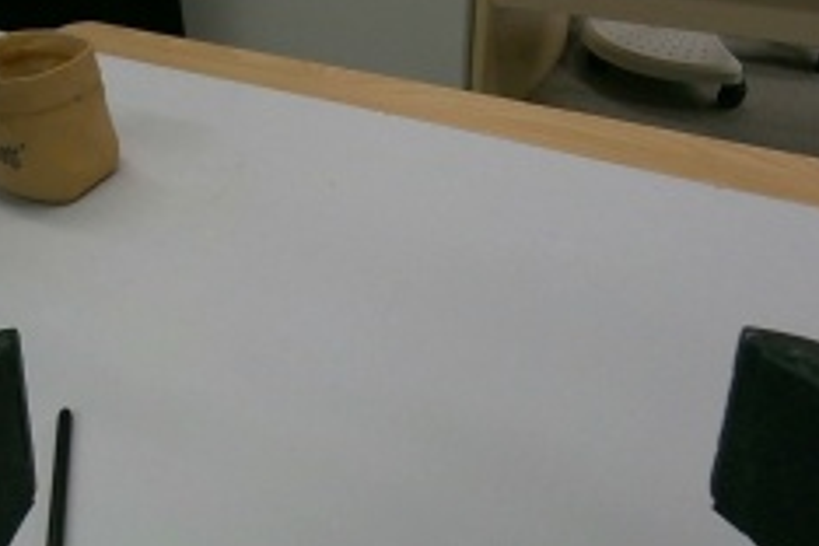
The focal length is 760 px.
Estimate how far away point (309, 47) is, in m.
1.728
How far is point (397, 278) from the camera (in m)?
0.362
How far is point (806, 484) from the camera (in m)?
0.079
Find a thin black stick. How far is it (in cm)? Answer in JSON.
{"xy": [54, 512], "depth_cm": 26.7}
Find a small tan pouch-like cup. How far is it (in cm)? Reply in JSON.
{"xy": [43, 138], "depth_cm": 41.1}
